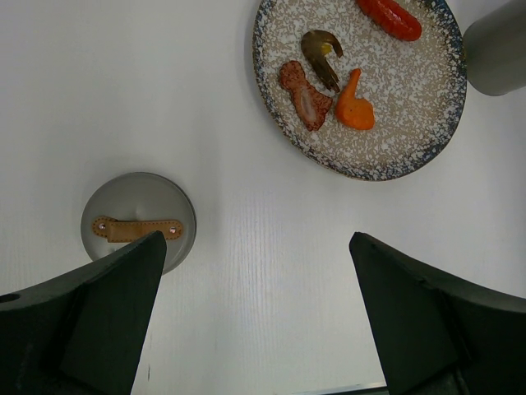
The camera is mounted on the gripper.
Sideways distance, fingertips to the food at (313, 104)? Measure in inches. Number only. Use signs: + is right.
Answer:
2.2
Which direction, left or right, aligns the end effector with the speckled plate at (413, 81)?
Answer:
right
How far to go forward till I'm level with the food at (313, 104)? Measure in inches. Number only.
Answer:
9.0
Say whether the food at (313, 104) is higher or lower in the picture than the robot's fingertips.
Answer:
higher
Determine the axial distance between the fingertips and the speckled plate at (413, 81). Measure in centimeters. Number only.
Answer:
28.6
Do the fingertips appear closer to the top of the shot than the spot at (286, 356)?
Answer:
yes
